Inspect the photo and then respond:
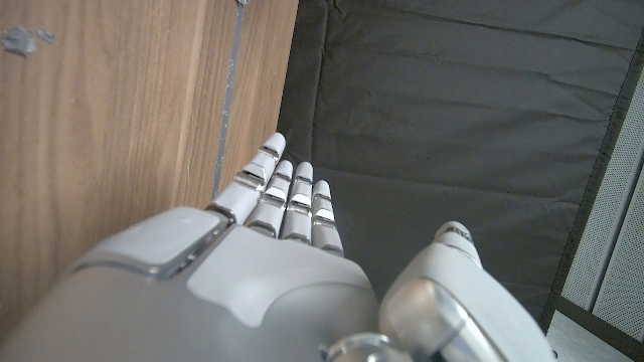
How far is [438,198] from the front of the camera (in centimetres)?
60.5

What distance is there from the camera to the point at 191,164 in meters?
0.275

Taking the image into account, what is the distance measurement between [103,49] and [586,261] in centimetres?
181.5

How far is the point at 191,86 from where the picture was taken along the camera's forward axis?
0.811ft

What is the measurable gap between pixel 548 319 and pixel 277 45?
98.8 centimetres

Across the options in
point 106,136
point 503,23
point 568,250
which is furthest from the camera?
point 568,250

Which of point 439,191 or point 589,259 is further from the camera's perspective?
point 589,259

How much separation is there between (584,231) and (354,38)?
0.774 metres

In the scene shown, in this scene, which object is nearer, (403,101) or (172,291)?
(172,291)

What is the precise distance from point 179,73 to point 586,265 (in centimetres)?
177.7

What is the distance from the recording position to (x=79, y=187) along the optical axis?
159 mm

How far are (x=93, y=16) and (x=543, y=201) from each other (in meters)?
0.872

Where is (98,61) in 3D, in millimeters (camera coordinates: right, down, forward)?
(-157, -81, 154)

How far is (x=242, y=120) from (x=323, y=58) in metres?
0.299

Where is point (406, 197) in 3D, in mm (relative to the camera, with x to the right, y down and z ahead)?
(217, 22, 608)

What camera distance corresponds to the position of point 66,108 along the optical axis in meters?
0.142

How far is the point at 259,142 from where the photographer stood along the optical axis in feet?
1.569

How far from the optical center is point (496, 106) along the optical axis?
22.26 inches

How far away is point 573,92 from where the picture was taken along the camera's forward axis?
0.555m

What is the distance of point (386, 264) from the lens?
0.638 meters

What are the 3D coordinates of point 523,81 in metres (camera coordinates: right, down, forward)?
(0.491, -0.246, 0.556)

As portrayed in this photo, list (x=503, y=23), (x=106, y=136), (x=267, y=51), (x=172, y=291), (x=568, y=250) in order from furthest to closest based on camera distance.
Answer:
(x=568, y=250), (x=503, y=23), (x=267, y=51), (x=106, y=136), (x=172, y=291)

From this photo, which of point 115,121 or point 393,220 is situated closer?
point 115,121
